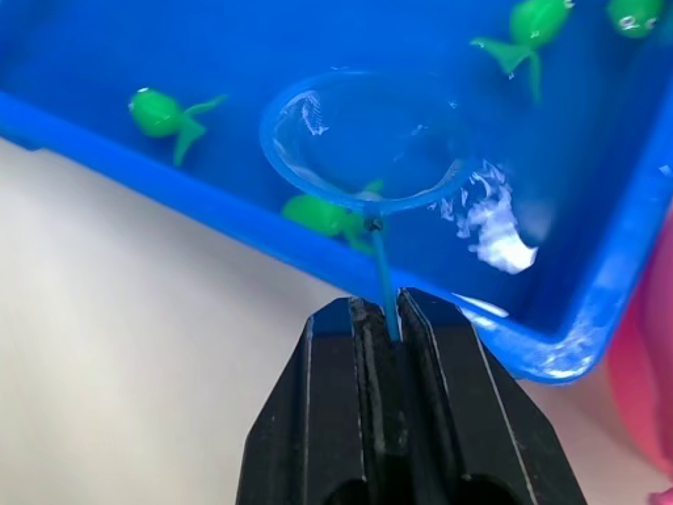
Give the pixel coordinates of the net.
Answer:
(369,141)

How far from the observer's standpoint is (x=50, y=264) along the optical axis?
247mm

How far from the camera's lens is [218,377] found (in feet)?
0.701

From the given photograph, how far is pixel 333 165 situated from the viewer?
0.193 metres

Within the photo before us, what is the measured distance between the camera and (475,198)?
190 millimetres

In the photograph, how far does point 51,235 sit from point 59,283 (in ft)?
0.081

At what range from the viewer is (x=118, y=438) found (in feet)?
0.721

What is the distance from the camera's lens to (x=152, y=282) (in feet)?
0.755

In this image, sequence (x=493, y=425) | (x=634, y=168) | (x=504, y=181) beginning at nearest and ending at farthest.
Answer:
(x=493, y=425), (x=634, y=168), (x=504, y=181)

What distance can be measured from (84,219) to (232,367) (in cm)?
10.4

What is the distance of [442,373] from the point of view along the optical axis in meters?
0.065

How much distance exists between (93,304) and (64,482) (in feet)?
0.253

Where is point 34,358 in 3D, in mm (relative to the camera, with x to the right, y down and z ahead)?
(-141, 50, 239)

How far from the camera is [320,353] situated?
7.0 centimetres

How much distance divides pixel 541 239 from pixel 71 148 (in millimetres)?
165

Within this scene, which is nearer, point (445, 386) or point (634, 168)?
point (445, 386)

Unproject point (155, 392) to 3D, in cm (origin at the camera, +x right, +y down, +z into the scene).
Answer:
(-7.8, 6.0, 22.0)

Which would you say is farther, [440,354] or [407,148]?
[407,148]
